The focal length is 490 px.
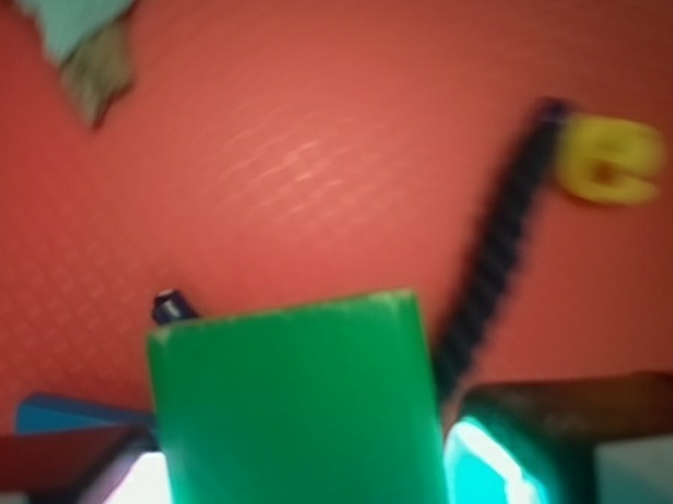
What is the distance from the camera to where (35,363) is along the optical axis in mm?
162

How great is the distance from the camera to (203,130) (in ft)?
0.558

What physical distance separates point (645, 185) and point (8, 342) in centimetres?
24.1

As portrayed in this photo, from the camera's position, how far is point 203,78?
170 millimetres

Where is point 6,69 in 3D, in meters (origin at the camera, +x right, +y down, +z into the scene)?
(-0.113, -0.064, 0.162)

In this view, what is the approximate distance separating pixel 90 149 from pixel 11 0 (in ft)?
0.198

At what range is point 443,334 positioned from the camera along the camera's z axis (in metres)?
0.173

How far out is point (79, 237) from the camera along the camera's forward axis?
16.4cm

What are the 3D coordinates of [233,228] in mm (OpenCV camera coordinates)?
(-36, -8, 171)

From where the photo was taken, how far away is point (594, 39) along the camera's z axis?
0.615 feet

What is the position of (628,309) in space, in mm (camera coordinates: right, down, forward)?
(112, 22, 188)

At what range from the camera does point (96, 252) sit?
16.5cm

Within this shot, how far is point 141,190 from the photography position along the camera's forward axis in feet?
0.549

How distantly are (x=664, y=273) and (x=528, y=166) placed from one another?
71 mm

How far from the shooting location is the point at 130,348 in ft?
0.546

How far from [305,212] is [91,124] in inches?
3.10

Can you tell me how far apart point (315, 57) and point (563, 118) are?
92mm
